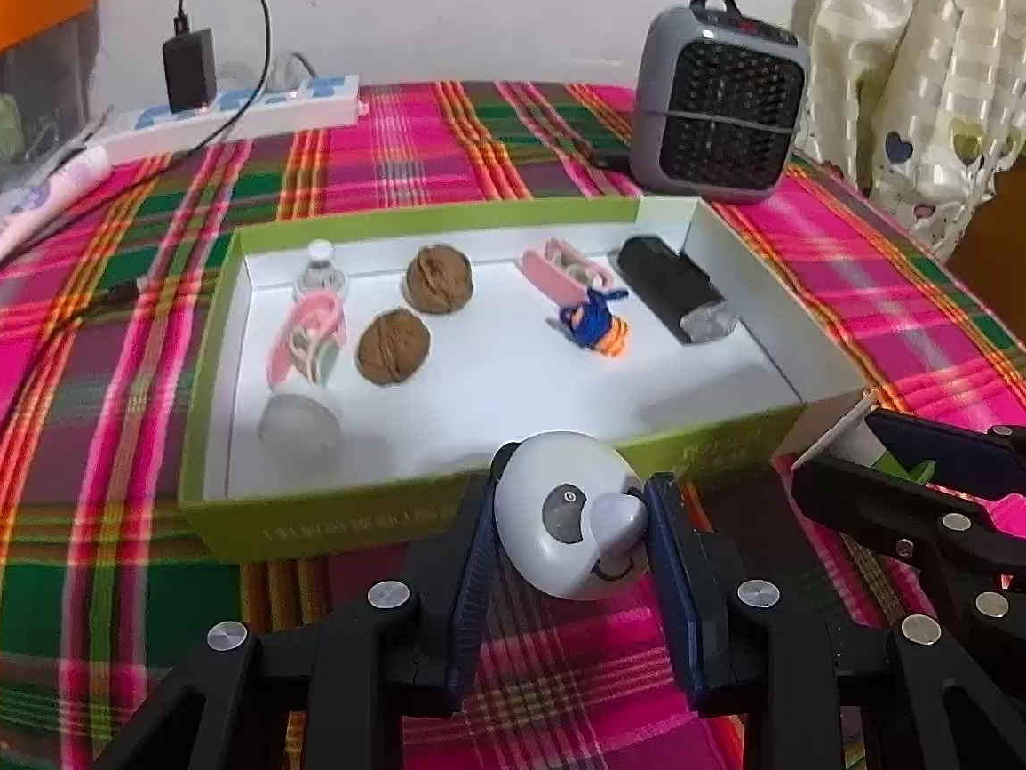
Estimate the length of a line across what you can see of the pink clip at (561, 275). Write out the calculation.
Real size ≈ 2.6 cm
Edge pixels: (546, 294), (581, 254)
Size in the image = √((581 − 546)² + (294 − 254)²) = 53 px
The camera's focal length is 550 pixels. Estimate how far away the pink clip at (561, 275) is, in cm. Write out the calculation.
Depth = focal length × real size ÷ size in the image = 550 × 2.6 ÷ 53 = 27.0 cm
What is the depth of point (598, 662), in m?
0.141
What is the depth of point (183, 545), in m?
0.140
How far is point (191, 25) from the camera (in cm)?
41.3
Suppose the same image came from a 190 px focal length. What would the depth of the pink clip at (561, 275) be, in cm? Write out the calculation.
Depth = focal length × real size ÷ size in the image = 190 × 2.6 ÷ 53 = 9.3 cm
